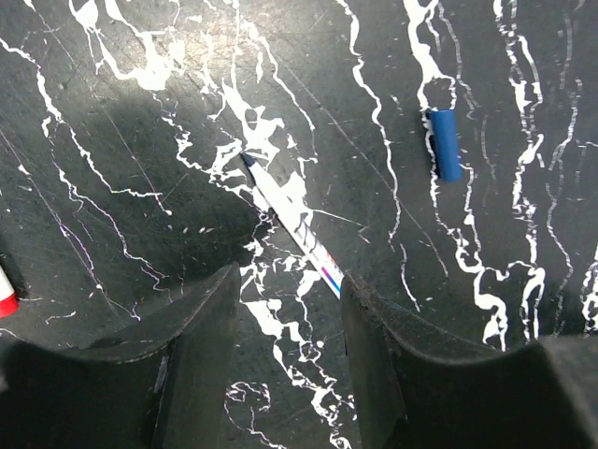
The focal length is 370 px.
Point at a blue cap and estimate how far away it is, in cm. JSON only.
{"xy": [443, 121], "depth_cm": 19.4}
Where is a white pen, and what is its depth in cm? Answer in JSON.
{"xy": [278, 201], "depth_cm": 18.6}
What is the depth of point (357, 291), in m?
0.113
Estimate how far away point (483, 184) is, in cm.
22.8
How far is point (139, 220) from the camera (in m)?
0.167
